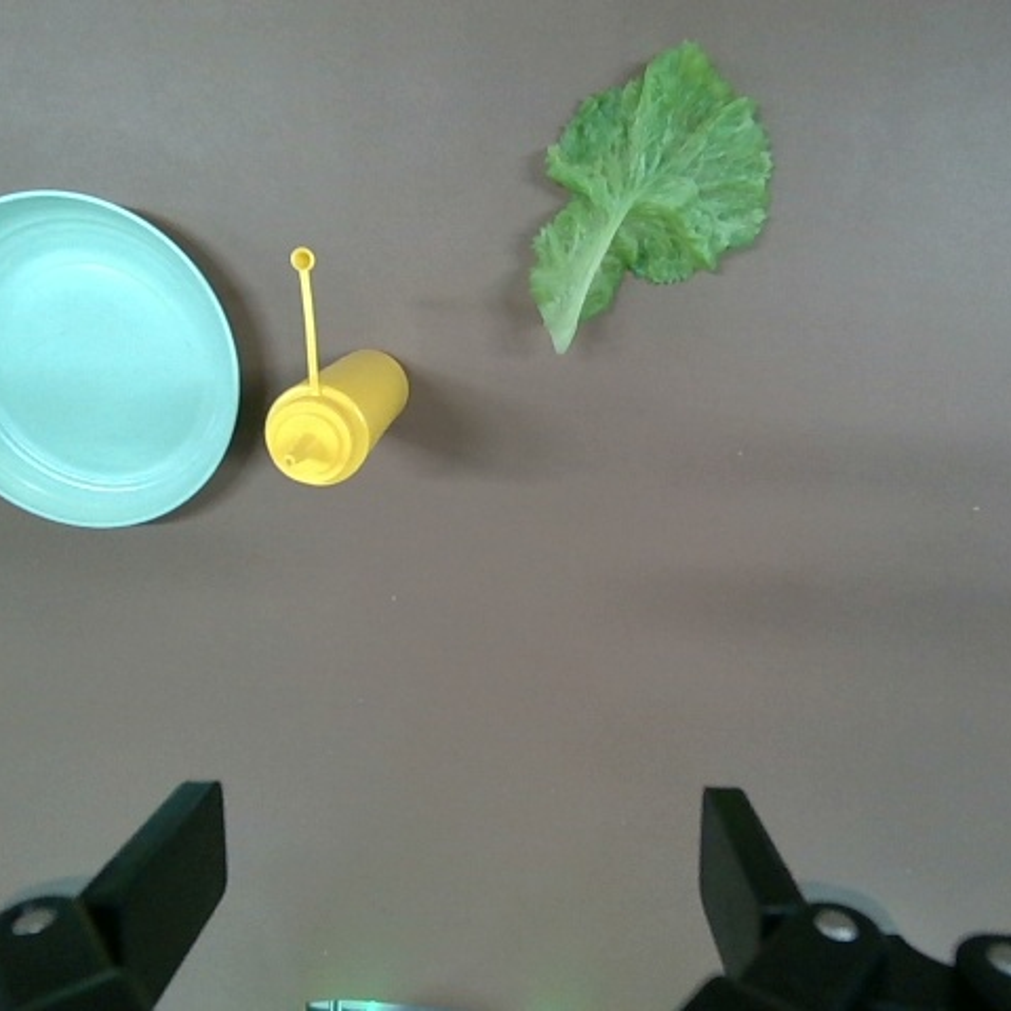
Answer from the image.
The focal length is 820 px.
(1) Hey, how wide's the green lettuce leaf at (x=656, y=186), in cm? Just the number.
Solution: 14.1
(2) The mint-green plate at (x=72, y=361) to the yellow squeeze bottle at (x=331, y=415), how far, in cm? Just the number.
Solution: 24.3
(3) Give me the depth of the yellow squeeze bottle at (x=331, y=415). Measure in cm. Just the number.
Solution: 36.1
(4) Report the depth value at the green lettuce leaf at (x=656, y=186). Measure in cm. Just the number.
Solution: 44.5
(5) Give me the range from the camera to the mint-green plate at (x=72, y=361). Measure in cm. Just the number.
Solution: 50.0
